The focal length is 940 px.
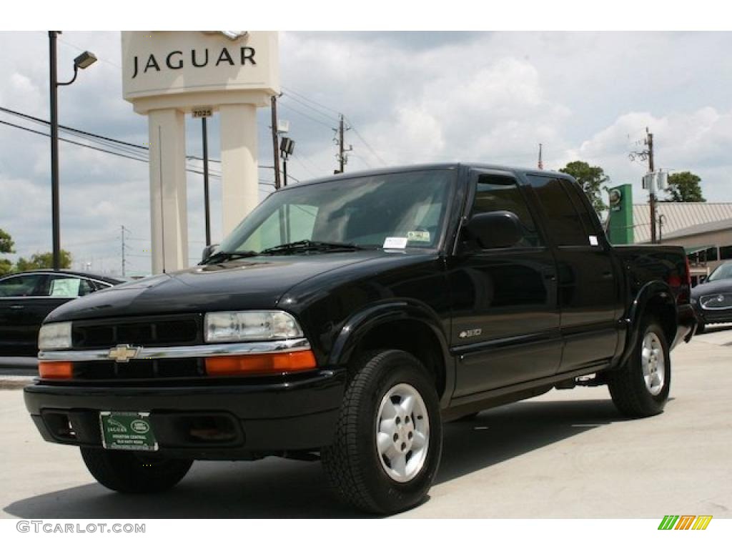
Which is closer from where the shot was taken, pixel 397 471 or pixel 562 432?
pixel 397 471

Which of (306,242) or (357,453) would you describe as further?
(306,242)

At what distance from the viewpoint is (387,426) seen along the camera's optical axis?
14.8ft

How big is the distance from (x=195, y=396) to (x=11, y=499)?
6.63 feet

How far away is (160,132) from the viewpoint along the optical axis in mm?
28719

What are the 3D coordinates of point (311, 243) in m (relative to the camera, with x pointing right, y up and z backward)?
(-0.32, 0.18, -5.50)

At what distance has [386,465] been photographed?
4.52 meters

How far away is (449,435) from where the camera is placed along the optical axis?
23.7 feet

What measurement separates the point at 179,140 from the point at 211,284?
993 inches

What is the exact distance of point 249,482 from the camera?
577 cm

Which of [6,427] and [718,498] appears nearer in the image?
[718,498]

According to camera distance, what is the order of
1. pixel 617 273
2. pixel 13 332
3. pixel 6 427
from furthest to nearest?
pixel 13 332
pixel 6 427
pixel 617 273

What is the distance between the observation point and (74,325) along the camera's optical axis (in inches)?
187

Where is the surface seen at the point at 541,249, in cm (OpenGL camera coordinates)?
(114, 16, -611)

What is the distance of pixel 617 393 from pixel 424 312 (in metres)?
2.91

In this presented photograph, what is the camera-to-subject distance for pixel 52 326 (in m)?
4.89

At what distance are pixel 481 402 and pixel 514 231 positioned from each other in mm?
1055

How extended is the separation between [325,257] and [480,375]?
1.12 meters

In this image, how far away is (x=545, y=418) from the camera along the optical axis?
7.84m

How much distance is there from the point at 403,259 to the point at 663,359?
11.6 ft

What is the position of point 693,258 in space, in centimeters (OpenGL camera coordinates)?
(2371, 117, -6819)

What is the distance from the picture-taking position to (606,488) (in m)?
4.98

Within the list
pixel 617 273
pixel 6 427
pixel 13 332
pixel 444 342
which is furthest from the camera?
pixel 13 332
